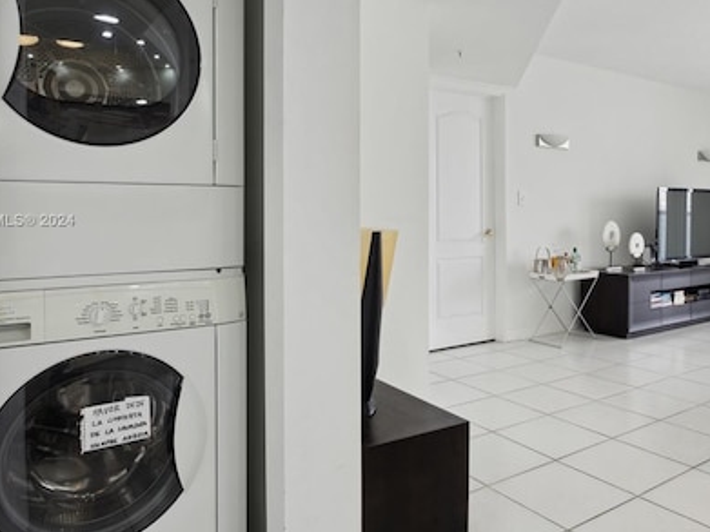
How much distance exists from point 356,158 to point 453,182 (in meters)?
3.41

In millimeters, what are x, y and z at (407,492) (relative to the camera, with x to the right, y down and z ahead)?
(179, 732, 1971)

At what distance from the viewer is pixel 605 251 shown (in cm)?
584

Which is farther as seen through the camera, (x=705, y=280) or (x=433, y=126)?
(x=705, y=280)

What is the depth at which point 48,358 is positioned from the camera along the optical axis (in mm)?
1527

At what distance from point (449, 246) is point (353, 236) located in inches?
133

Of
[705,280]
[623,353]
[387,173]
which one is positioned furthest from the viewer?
[705,280]

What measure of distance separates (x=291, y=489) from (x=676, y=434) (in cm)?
231

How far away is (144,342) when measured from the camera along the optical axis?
1.62 metres

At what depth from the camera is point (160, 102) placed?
160cm

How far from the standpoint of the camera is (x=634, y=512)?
2.24 m

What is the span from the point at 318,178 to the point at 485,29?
2.48 m

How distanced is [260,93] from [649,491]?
2.18 m

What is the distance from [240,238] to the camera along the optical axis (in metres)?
1.73

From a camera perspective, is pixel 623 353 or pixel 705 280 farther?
pixel 705 280

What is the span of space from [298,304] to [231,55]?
72 centimetres

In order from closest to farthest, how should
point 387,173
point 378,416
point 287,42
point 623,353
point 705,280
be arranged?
point 287,42 < point 378,416 < point 387,173 < point 623,353 < point 705,280

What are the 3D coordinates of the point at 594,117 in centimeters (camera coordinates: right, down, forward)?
(245, -152, 570)

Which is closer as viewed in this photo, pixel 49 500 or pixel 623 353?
pixel 49 500

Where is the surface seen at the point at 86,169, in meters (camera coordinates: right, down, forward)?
(-0.65, -0.24, 1.53)

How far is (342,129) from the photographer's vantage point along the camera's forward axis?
5.19 feet

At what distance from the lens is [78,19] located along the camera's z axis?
151 centimetres

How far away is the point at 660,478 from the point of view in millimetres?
2508
